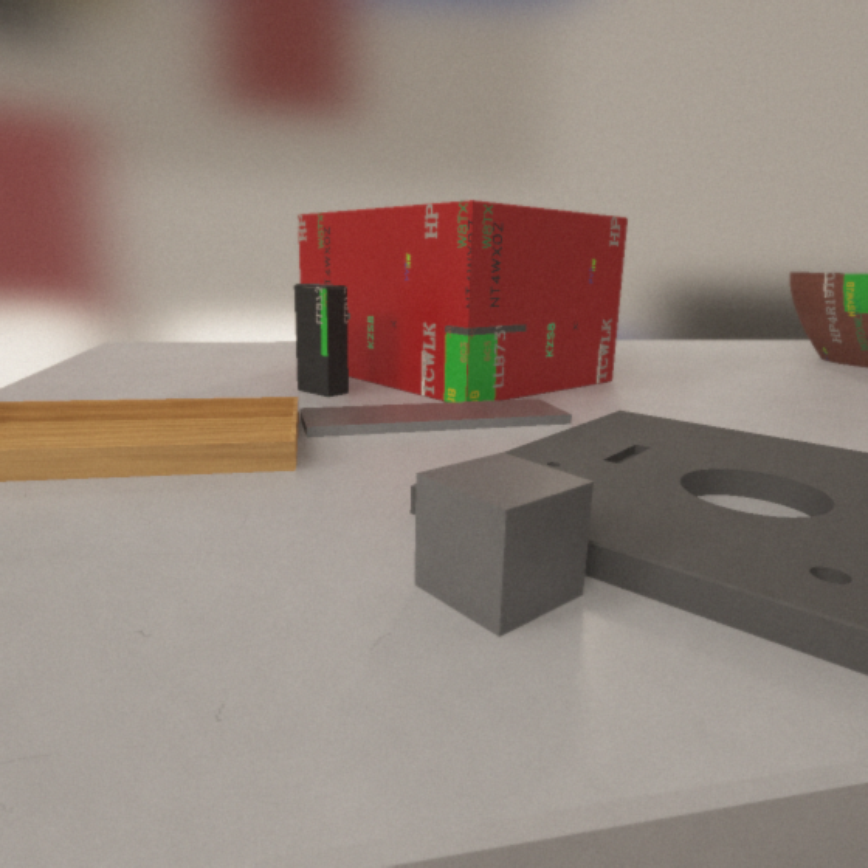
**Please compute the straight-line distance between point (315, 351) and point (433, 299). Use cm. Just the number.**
6.6

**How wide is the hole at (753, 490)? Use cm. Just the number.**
3.9

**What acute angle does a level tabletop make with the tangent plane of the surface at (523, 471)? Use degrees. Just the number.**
0

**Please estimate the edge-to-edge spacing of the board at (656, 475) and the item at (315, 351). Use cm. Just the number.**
13.6

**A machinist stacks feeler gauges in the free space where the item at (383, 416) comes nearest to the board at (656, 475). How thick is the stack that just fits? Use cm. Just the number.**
1.9

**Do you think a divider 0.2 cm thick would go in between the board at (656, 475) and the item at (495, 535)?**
Yes.

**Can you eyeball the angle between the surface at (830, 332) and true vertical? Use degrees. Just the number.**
31

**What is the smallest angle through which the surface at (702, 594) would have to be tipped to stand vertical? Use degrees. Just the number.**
0

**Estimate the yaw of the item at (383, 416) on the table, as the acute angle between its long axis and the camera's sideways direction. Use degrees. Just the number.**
16

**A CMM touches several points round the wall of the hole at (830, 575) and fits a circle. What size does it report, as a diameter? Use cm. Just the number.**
0.8

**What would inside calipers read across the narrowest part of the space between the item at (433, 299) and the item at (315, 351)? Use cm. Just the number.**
2.8

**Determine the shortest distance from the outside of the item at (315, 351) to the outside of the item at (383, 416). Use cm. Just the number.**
4.1

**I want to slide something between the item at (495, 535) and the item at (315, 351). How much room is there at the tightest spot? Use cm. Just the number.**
19.2

